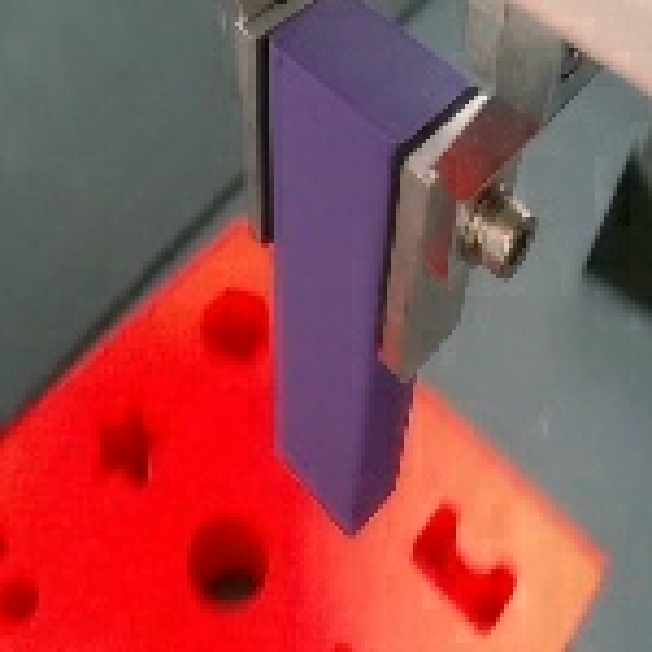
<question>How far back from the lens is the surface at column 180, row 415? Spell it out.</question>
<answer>Thirty-two centimetres.</answer>
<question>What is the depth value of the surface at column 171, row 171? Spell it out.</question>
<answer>Forty-four centimetres.</answer>
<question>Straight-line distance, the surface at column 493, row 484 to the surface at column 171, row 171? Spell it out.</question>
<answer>Twenty-five centimetres.</answer>
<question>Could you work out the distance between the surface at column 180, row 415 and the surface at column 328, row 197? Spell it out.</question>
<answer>Twenty centimetres.</answer>
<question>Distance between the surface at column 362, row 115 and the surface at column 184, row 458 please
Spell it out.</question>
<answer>Twenty-one centimetres.</answer>
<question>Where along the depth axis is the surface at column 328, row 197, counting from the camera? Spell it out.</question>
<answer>Fourteen centimetres.</answer>
